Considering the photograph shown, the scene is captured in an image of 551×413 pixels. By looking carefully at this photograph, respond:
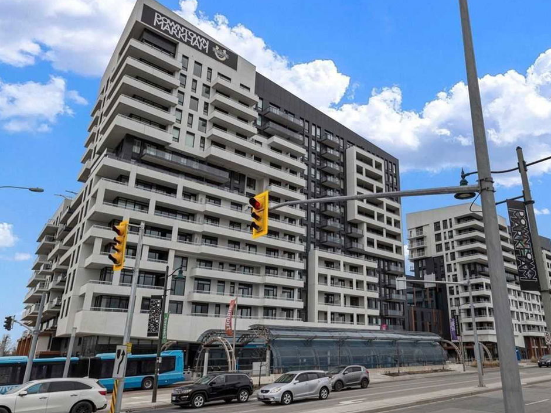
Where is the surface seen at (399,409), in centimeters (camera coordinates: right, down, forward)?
(589, 958, 2191)

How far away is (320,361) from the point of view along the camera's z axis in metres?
52.6

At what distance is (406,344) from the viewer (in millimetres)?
66021

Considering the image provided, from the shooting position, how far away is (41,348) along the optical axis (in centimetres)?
7014

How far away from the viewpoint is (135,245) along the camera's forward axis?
52759 mm

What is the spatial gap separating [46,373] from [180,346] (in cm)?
2121

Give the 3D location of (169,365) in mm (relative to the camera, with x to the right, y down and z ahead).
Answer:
(-8285, 12758, 40262)

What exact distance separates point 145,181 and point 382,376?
35.2 meters

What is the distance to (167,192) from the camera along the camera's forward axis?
60.7 metres

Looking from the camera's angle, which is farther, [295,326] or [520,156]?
[295,326]

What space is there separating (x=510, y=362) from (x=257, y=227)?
22.4 ft

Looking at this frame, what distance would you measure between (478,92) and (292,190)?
220 ft

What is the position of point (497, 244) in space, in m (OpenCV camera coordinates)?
(3.63, 0.63, 7.23)

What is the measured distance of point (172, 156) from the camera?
61.7 meters

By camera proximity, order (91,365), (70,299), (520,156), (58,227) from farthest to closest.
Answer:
(58,227), (70,299), (91,365), (520,156)

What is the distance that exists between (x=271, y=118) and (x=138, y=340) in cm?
4075

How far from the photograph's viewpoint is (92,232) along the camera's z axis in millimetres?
52199

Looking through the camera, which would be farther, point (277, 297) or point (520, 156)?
point (277, 297)

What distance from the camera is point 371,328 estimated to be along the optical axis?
2899 inches

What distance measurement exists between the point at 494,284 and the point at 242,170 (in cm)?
6235

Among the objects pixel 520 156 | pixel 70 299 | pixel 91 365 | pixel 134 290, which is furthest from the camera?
pixel 70 299

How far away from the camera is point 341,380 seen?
33593mm

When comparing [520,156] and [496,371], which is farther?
[496,371]
